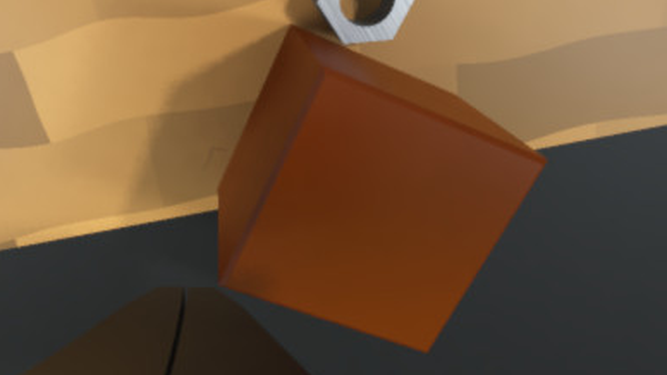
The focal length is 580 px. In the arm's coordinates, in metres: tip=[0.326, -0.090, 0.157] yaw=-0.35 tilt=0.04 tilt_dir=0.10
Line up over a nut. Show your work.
Nut: pixel (389, 2)
Where the gripper would land: (198, 158)
Gap right in the image ≈ 0.058 m
Gap up in the image ≈ 0.055 m
Image right, in the arm's axes = (cos(yaw), sin(yaw)) = (cos(-0.35), sin(-0.35)) = (0.939, -0.343)
Image up, in the arm's axes = (-sin(yaw), cos(yaw)) = (0.343, 0.939)
Move = gap right × image right + gap up × image up = 0.058 × (0.939, -0.343) + 0.055 × (0.343, 0.939) = (0.073, 0.032) m
Target = tip + move = (0.326, -0.090) + (0.073, 0.032) = (0.399, -0.058) m
Length of the move = √(0.073² + 0.032²) = 0.080 m
Lined up before moving (within 0.02 m)? 0.080 ≥ 0.02, so no
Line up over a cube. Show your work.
Cube: pixel (365, 193)
Where the gripper would land: (198, 158)
Gap right in the image ≈ 0.041 m
Gap up in the image ≈ 0.016 m (measured parallel to the ground, though from here the point appears below the landing spot)
Image right, in the arm's axes = (cos(yaw), sin(yaw)) = (cos(-0.35), sin(-0.35)) = (0.939, -0.343)
Image up, in the arm's axes = (-sin(yaw), cos(yaw)) = (0.343, 0.939)
Move = gap right × image right + gap up × image up = 0.041 × (0.939, -0.343) + 0.016 × (0.343, 0.939) = (0.044, 0.001) m
Target = tip + move = (0.326, -0.090) + (0.044, 0.001) = (0.370, -0.089) m
Length of the move = √(0.044² + 0.001²) = 0.044 m
Lined up before moving (within 0.02 m)? 0.044 ≥ 0.02, so no
